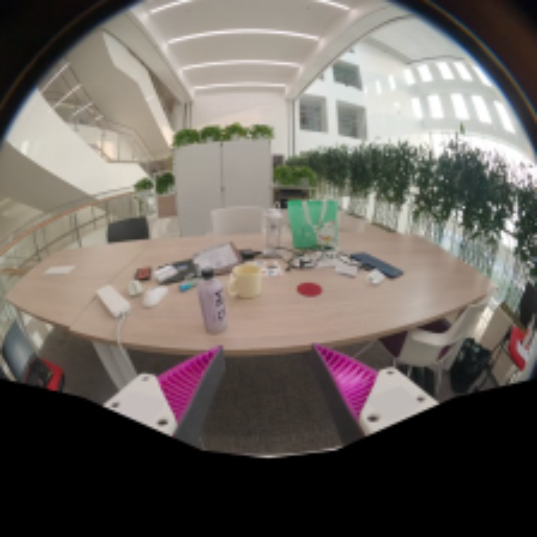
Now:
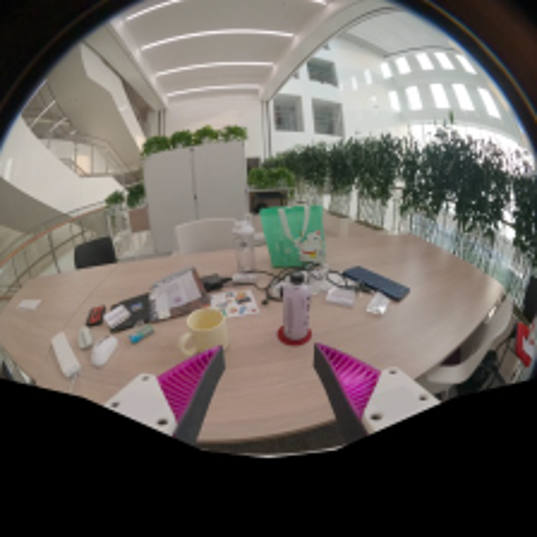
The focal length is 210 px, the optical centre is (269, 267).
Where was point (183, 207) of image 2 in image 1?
[210, 197]
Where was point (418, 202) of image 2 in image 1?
[429, 208]
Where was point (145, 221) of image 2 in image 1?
[173, 208]
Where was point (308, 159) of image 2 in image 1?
[329, 160]
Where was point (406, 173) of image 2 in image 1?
[420, 180]
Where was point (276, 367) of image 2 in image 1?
[296, 307]
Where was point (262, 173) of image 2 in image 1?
[286, 171]
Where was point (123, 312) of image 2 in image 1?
[171, 270]
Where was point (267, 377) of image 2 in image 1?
[289, 312]
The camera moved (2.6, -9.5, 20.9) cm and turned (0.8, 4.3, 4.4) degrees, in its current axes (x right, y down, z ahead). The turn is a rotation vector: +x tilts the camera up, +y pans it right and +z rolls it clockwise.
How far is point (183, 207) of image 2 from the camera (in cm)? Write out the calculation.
Same point in image 1: (210, 197)
Lens distortion: too large to triangulate
Estimated depth ≈ 270.2 cm
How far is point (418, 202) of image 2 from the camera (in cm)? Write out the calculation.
Same point in image 1: (429, 208)
Lens distortion: too large to triangulate
Estimated depth ≈ 218.9 cm
